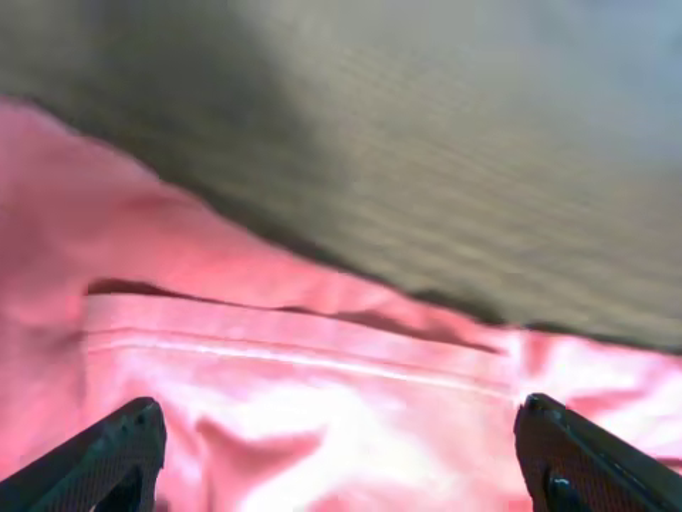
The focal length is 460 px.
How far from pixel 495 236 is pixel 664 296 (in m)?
0.203

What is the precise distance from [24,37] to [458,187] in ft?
0.674

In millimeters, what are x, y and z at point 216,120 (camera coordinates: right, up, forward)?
(-51, 56, 191)

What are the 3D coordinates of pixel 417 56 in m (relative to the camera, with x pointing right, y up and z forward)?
(0.041, 0.108, 0.249)

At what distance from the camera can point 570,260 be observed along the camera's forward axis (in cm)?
30.9

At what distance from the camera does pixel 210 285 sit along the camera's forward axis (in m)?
0.180

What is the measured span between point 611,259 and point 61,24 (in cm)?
35.3

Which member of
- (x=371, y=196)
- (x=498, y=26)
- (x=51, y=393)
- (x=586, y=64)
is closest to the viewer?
(x=51, y=393)

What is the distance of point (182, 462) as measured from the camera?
0.171 meters

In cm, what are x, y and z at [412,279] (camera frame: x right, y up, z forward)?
(3.7, -1.2, 23.9)

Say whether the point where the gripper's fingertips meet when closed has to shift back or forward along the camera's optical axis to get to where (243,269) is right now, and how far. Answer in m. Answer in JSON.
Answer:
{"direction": "forward", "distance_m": 0.091}

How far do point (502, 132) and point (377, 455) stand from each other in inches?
7.82

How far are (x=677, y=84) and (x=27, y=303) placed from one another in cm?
50.2

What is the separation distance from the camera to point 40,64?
160 mm

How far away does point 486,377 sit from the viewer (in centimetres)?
22.3

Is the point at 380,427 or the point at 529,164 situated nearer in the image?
the point at 380,427

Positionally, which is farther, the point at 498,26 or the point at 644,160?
the point at 644,160

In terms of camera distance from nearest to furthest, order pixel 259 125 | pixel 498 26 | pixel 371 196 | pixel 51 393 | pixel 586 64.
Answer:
1. pixel 51 393
2. pixel 259 125
3. pixel 371 196
4. pixel 498 26
5. pixel 586 64

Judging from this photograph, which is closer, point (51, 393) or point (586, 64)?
point (51, 393)

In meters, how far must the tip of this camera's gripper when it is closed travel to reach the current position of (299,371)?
0.097

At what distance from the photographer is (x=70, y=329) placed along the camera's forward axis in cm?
15.8

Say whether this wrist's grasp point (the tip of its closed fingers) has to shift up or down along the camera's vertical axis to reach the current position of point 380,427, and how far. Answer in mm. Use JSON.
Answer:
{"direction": "down", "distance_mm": 41}

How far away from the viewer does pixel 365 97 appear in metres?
0.230

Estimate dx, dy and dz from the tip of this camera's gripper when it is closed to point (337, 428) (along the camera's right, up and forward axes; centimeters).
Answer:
(-0.1, -4.0, 10.1)

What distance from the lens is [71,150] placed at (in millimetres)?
163

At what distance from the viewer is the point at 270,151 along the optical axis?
0.202m

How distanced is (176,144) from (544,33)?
26.1 cm
